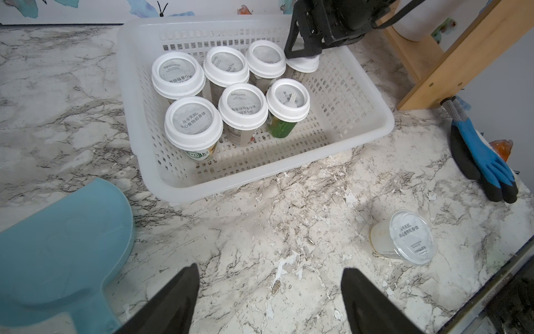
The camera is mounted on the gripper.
Q: Starting from the current fingertip position, how should the arm move in the gripper frame to reach the seventh cup at (303,64)? Measure in inches.
A: Right by 2.3 inches, up by 3.7 inches, forward by 11.7 inches.
Q: Do we move right or left to line up with the white perforated basket at (257,158)?
A: Left.
Q: Give the lateral move that would center the gripper on the pale blue scoop at (57,246). Measure in inches.
A: Left by 10.1 inches.
Q: Along the approach vector, what's the offset from the TCP to the white perforated basket at (257,158)? Measure in inches.
A: 9.5 inches.
Q: Quick one: depth of the pale blue scoop at (57,246)? Measure in inches.
A: 8.9 inches.
